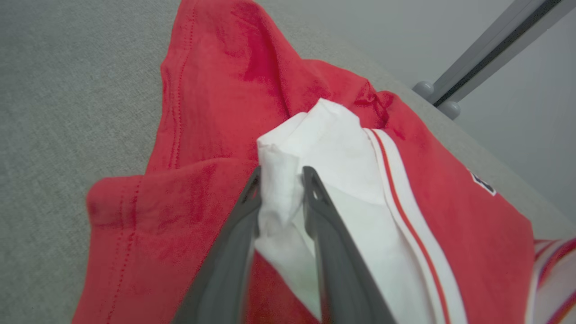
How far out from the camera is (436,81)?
45.9cm

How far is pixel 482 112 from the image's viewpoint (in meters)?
0.431

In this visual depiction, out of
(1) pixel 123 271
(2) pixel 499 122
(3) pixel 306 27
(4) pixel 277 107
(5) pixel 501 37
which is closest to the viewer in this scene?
(1) pixel 123 271

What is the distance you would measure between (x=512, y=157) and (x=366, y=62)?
0.419 metres

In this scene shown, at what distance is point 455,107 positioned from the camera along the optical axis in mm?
452

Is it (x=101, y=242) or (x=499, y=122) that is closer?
(x=101, y=242)

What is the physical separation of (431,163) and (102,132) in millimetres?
226

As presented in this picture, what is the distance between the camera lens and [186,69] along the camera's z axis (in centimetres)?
15.0

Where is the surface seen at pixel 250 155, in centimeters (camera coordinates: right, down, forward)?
(-2.2, -0.2, 13.2)

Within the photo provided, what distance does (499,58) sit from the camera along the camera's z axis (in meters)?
0.372

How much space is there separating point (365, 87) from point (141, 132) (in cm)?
17.5

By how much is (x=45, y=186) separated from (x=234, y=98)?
0.383 ft

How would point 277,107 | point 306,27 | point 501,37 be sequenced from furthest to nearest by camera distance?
point 501,37 → point 306,27 → point 277,107

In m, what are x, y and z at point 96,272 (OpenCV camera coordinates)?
(-0.090, 0.053, 0.100)

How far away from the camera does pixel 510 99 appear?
0.389m

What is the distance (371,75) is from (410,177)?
0.142 metres

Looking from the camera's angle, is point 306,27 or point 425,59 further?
point 425,59

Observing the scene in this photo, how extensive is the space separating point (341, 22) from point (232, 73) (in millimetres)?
488

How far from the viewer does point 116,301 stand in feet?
0.305

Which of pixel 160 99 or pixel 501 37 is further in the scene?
pixel 501 37

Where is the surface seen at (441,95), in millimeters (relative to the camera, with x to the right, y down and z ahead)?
(334, -140, 468)

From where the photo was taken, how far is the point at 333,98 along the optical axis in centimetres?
17.2

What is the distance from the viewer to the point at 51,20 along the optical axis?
0.557 feet
